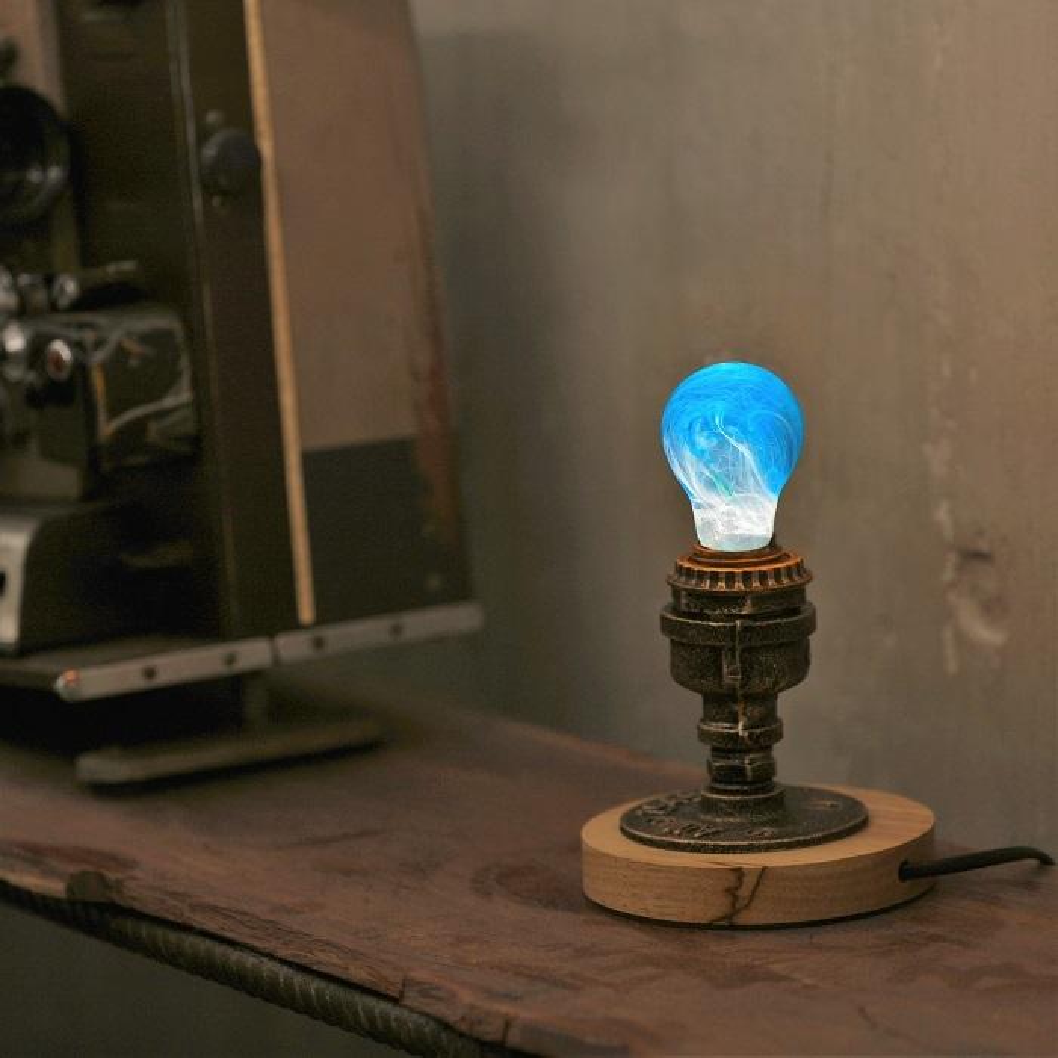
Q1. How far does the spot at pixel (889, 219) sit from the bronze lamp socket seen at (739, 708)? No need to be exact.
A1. A straight line from the bronze lamp socket seen at (739, 708) to the spot at pixel (889, 219) would be 33 cm long.

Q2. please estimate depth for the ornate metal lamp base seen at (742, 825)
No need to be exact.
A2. The distance from the camera to the ornate metal lamp base seen at (742, 825) comes out to 137 cm.

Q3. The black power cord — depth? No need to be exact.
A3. The range from the camera to the black power cord is 137 cm.

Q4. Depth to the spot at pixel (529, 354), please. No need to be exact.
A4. Measured from the camera, the spot at pixel (529, 354) is 188 cm away.

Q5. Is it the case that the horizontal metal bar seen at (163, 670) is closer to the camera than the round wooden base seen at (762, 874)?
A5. no

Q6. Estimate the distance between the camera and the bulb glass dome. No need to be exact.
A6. The range from the camera to the bulb glass dome is 135 cm.

